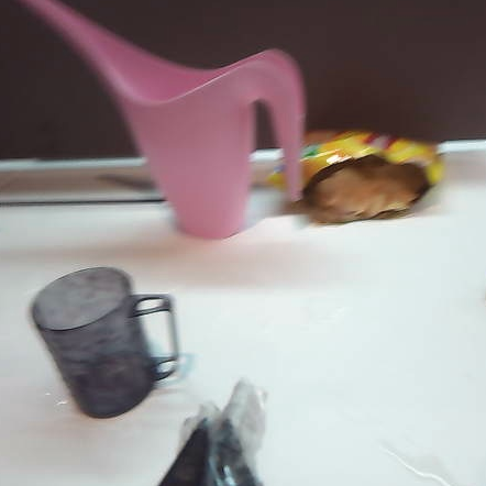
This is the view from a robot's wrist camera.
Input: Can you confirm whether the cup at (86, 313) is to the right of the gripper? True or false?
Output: False
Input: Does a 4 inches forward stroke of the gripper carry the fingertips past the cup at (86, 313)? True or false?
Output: False
